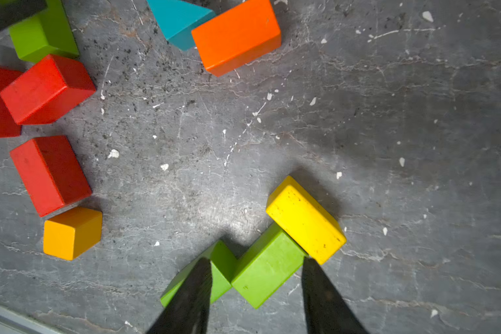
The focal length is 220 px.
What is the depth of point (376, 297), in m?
0.194
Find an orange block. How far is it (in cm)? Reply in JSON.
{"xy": [241, 34], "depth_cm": 15.5}
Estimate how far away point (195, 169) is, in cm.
20.1
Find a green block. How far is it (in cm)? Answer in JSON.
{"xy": [42, 35], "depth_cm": 17.3}
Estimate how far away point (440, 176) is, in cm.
17.7
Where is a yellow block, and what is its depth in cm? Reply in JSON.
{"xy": [72, 229], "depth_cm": 18.8}
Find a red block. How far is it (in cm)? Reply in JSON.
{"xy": [51, 88], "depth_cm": 17.7}
